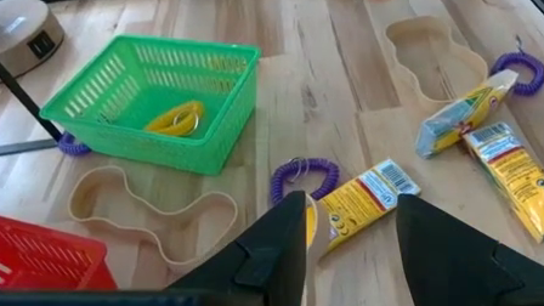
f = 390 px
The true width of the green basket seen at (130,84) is 16 cm.
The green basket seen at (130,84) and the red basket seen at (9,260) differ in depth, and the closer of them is the red basket.
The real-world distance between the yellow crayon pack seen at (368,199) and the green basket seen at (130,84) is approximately 26 cm.
